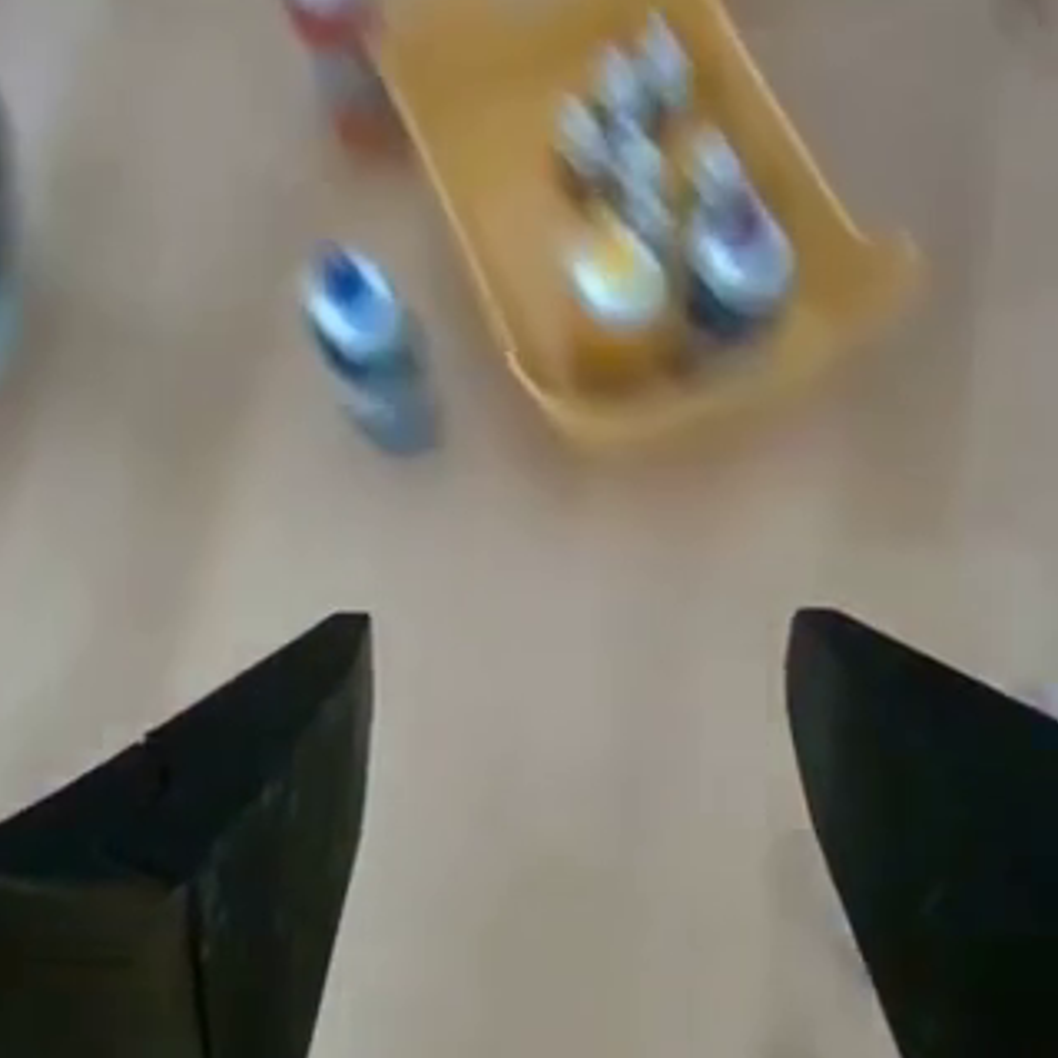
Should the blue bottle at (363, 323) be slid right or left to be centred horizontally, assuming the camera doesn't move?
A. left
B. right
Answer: B
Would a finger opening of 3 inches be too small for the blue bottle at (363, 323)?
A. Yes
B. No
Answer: B
